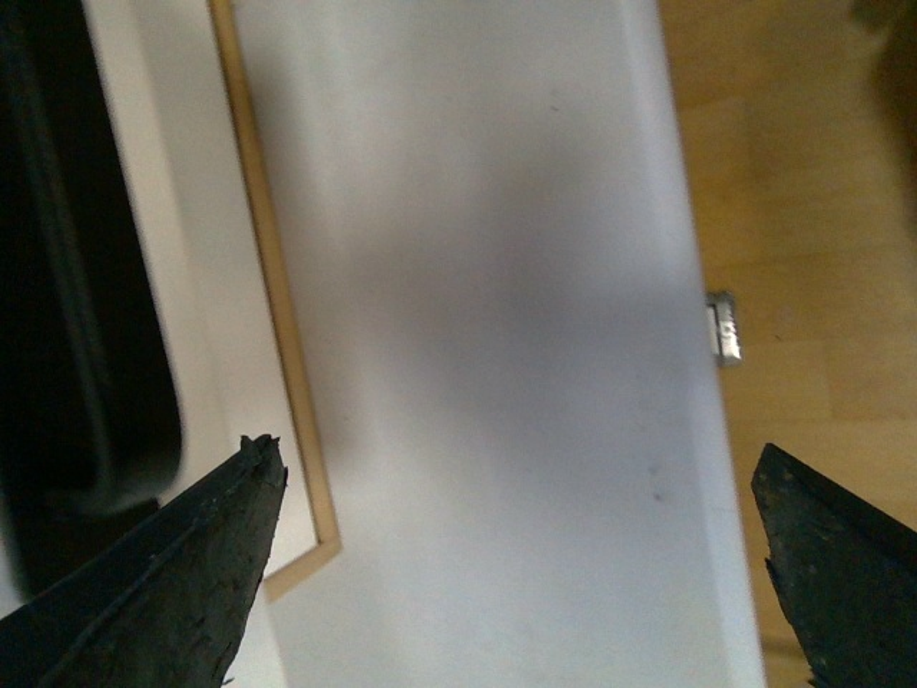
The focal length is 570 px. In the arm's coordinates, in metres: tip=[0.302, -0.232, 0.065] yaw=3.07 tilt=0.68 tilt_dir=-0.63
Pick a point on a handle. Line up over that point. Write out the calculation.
Handle: pixel (72, 330)
Going straight down, the gripper lands at: (677, 357)
Error right in the image ≈ -0.063 m
Error up in the image ≈ 0.021 m
Image right, in the arm's axes = (cos(yaw), sin(yaw)) = (cos(3.07), sin(3.07)) = (-0.997, 0.072)
Image up, in the arm's axes = (-sin(yaw), cos(yaw)) = (-0.072, -0.997)
Move = error right × image right + error up × image up = -0.063 × (-0.997, 0.072) + 0.021 × (-0.072, -0.997) = (0.061, -0.025) m
Target = tip + move = (0.302, -0.232) + (0.061, -0.025) = (0.363, -0.257) m
Length of the move = √(0.061² + (-0.025)²) = 0.066 m
Lined up before the move (within 0.02 m)? 0.066 ≥ 0.02, so no
